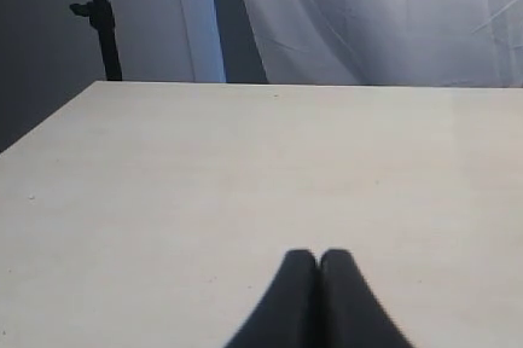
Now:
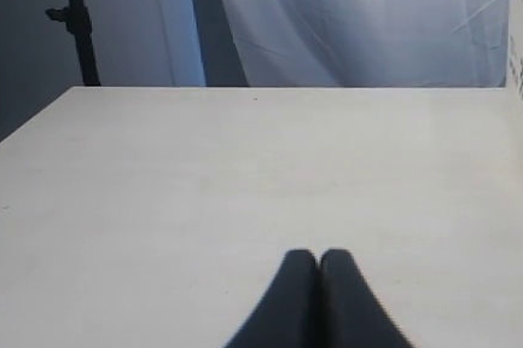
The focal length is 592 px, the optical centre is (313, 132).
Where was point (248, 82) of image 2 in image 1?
[267, 79]
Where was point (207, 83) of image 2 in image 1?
[227, 80]
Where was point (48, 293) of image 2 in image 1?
[71, 285]
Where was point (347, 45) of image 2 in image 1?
[367, 43]
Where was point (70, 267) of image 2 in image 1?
[93, 261]
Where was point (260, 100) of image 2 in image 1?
[280, 98]
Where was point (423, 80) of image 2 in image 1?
[443, 79]
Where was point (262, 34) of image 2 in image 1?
[282, 31]
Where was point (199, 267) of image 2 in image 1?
[220, 263]
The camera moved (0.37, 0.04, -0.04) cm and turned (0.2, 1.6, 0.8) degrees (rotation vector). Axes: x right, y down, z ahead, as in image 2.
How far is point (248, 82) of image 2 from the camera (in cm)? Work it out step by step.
Same point in image 1: (267, 79)
Lens distortion: small
With the camera's turn undone = (267, 79) rotated by (-0.2, -1.6, -0.8) degrees = (250, 82)
Disparity in x = 250 − 248 = 2 px, too small to triangulate
Depth ≈ 103.0 cm
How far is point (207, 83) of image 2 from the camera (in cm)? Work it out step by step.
Same point in image 1: (227, 80)
Lens distortion: small
With the camera's turn undone = (227, 80) rotated by (-0.2, -1.6, -0.8) degrees = (209, 83)
Disparity in x = 209 − 207 = 2 px, too small to triangulate
Depth ≈ 108.0 cm
